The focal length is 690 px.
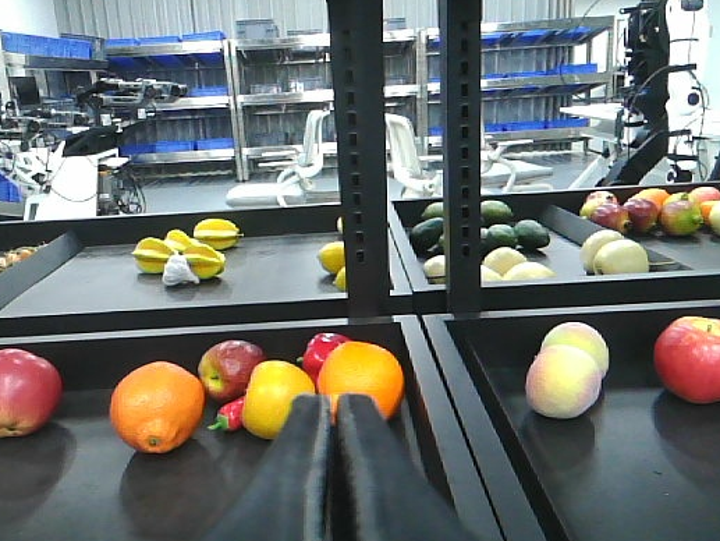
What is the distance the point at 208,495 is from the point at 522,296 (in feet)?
1.707

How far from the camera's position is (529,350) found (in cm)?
86.9

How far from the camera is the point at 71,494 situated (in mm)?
646

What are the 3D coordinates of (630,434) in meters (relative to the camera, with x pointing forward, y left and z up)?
(0.705, -0.270, -0.164)

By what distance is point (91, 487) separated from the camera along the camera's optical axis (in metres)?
0.656

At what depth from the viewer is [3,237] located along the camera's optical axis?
161.8 cm

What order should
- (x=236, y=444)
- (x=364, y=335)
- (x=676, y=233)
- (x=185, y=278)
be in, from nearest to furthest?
(x=236, y=444) → (x=364, y=335) → (x=185, y=278) → (x=676, y=233)

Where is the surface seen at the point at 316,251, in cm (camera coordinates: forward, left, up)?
(147.8, 9.2, 4.0)

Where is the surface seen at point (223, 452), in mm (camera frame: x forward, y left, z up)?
(708, 140, -188)

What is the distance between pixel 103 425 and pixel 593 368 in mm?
540

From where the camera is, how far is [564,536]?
50.0 centimetres

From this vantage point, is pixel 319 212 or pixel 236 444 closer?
pixel 236 444

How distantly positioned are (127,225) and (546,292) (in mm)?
1052

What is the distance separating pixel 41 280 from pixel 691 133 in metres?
2.005

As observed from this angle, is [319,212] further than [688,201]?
Yes

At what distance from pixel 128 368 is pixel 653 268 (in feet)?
2.694

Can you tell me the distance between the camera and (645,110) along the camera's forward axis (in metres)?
2.479

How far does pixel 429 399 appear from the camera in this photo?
0.653 metres

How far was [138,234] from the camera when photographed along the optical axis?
163.0 cm

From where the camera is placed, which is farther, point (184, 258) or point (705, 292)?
point (184, 258)

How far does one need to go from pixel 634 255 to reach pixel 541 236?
0.288 metres

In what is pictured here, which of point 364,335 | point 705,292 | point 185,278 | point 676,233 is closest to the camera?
point 364,335

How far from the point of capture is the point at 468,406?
2.092 ft
